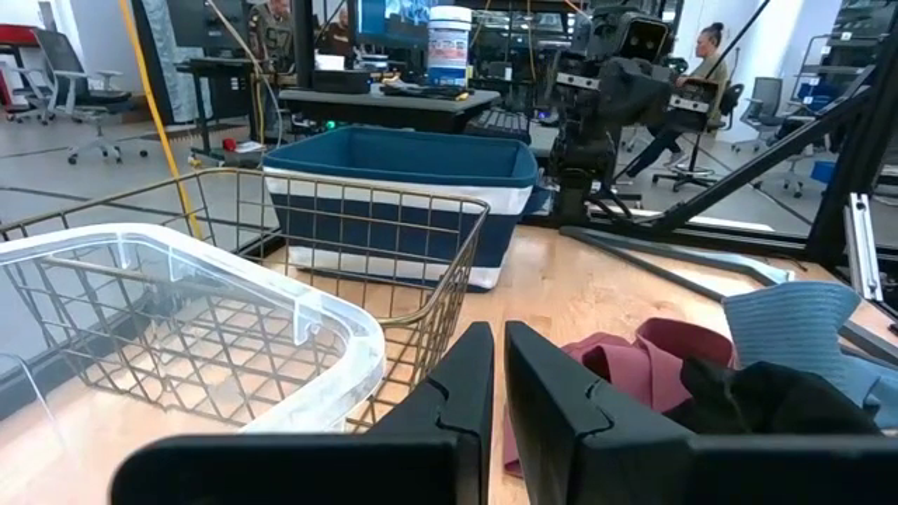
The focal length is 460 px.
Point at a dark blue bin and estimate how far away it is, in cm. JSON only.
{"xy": [397, 160], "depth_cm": 70.0}
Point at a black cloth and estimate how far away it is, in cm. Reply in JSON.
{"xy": [768, 399], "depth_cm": 24.0}
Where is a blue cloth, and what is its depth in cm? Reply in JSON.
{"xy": [787, 317], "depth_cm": 29.9}
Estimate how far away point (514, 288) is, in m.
0.519
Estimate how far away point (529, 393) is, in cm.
8.4
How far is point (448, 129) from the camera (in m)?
1.055
